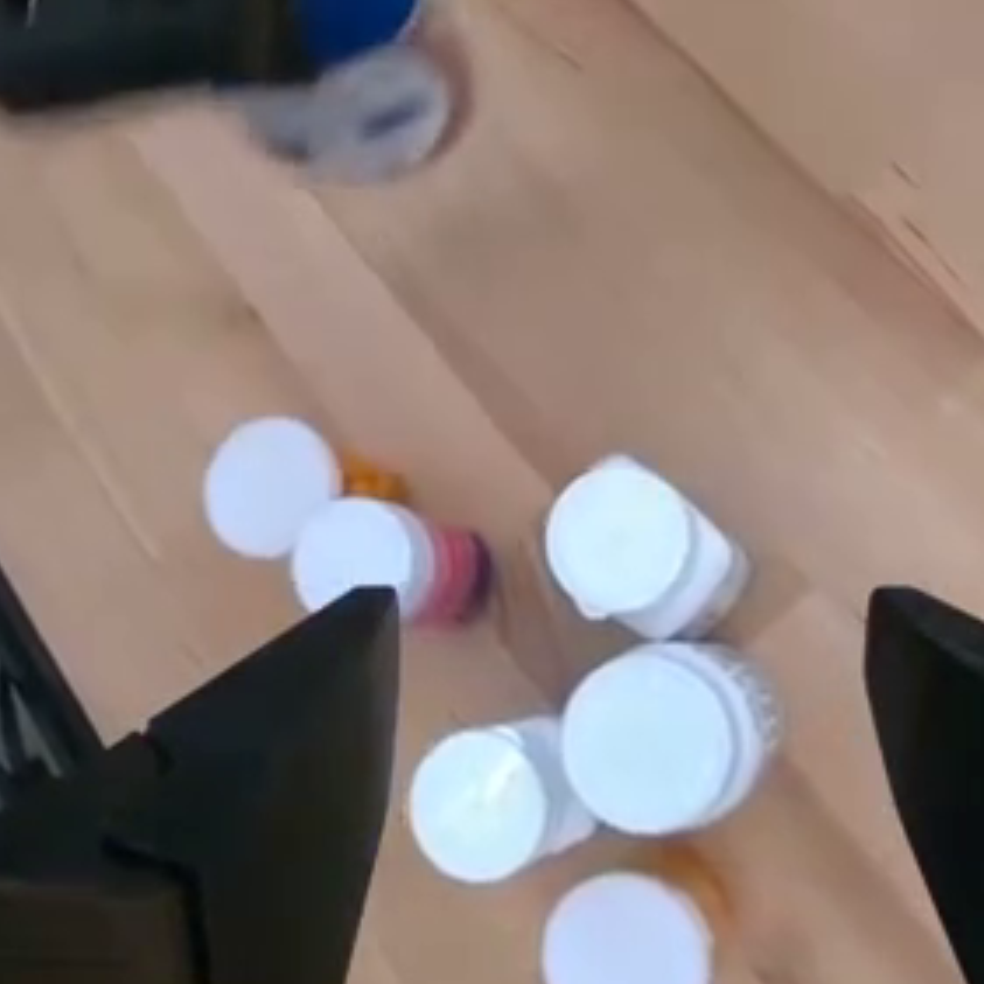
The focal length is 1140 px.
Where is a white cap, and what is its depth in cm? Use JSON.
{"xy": [628, 933], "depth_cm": 30.0}
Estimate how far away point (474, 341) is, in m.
0.419
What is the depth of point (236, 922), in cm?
6.4
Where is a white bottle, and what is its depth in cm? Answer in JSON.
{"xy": [653, 569], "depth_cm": 30.0}
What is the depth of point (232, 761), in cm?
6.9
